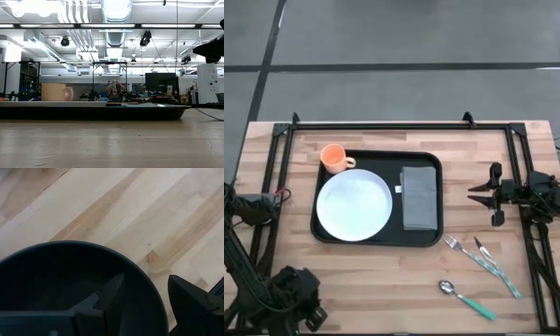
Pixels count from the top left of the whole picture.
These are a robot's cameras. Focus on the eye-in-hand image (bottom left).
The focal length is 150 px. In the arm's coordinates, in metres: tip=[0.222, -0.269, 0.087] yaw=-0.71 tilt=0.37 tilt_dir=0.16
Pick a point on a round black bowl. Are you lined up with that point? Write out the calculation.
Round black bowl: pixel (52, 280)
Where the gripper would land: (132, 268)
Error right in the picture ≈ -0.082 m
Error up in the picture ≈ -0.012 m
Picture right, in the arm's axes = (cos(yaw), sin(yaw)) = (cos(-0.71), sin(-0.71)) = (0.758, -0.652)
Picture up, in the arm's axes = (-sin(yaw), cos(yaw)) = (0.652, 0.758)
Move = error right · picture right + error up · picture up = -0.082 · (0.758, -0.652) + (-0.012) · (0.652, 0.758) = (-0.070, 0.044) m
Target = tip + move = (0.222, -0.269) + (-0.070, 0.044) = (0.152, -0.225) m
Distance to move = √((-0.070)² + 0.044²) = 0.083 m
Lined up (within 0.02 m)? 0.083 ≥ 0.02, so no
